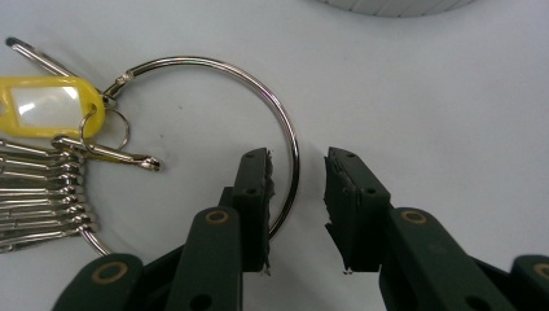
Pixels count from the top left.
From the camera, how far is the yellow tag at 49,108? 4 inches
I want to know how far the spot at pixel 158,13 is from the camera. 4 inches
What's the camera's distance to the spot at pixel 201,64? 4 inches
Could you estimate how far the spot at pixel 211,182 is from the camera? 4 inches
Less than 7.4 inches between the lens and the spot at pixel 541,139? Yes
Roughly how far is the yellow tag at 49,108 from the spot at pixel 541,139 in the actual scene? 8 inches
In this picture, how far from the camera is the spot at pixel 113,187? 4 inches
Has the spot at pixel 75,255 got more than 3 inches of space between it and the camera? Yes
